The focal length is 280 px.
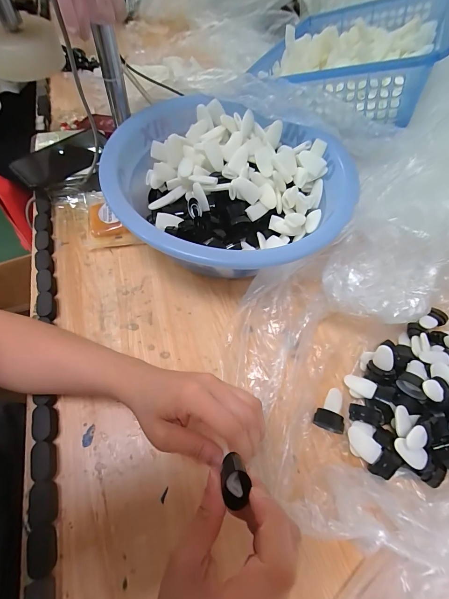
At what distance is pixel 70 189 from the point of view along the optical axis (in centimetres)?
48.5

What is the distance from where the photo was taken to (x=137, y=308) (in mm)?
396

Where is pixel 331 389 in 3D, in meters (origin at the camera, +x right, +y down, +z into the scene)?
(0.132, 0.112, 0.352)

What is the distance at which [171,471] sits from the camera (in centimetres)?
29.6

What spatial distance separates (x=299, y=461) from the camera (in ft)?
1.027

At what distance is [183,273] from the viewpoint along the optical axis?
0.437m

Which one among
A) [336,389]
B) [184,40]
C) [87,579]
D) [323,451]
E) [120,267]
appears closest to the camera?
[87,579]

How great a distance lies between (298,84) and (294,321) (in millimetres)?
365

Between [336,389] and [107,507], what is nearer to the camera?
[107,507]

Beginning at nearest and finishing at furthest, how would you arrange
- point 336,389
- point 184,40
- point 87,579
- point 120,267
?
point 87,579 → point 336,389 → point 120,267 → point 184,40

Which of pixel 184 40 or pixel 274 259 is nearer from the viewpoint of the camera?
pixel 274 259

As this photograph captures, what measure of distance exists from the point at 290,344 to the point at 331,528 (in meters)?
0.186

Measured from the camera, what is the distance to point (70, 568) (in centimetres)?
25.0

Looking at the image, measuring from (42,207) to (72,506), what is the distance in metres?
0.420

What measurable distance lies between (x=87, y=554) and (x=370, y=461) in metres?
0.296

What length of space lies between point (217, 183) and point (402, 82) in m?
0.286

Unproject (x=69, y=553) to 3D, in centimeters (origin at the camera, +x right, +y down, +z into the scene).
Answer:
(-14.7, 24.0, 25.6)

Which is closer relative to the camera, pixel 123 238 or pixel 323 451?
pixel 323 451

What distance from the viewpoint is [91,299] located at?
0.399m

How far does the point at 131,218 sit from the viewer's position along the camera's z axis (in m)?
0.336

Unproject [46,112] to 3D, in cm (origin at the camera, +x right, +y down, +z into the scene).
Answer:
(-36.0, -37.5, 58.5)

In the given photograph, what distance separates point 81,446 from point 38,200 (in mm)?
382

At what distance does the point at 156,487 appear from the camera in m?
0.289
